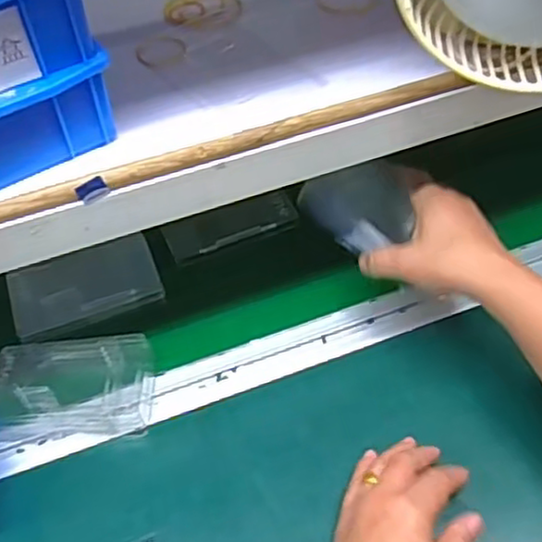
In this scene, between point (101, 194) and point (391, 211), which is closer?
point (101, 194)

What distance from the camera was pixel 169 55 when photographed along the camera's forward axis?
0.48 meters

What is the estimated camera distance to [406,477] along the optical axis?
468 mm

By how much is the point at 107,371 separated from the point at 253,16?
1.020ft

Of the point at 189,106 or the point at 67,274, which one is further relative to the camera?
the point at 67,274

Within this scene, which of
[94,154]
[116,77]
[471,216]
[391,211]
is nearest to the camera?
[94,154]

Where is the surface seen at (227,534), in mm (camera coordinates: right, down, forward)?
(-32, 184, 498)

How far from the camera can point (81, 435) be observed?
0.56 metres

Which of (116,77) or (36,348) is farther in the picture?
(36,348)

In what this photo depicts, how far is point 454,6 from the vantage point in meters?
0.42

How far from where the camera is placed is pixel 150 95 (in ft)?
1.50

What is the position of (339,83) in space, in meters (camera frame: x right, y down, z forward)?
(0.045, -0.126, 0.450)

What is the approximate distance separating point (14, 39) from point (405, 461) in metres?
0.37

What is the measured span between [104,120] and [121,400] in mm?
247

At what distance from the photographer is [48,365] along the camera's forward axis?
1.885ft

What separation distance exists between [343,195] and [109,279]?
23.1 centimetres

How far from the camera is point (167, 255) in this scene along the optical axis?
0.67m

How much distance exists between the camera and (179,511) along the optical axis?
1.685 ft

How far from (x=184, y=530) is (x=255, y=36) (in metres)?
0.36

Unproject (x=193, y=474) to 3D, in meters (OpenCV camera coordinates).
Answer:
(-0.059, 0.152, 0.528)

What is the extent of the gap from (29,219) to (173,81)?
0.14 meters

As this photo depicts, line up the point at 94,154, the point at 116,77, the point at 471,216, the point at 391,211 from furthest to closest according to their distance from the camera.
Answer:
the point at 391,211 > the point at 471,216 > the point at 116,77 > the point at 94,154

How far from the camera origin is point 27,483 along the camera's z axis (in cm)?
53.4
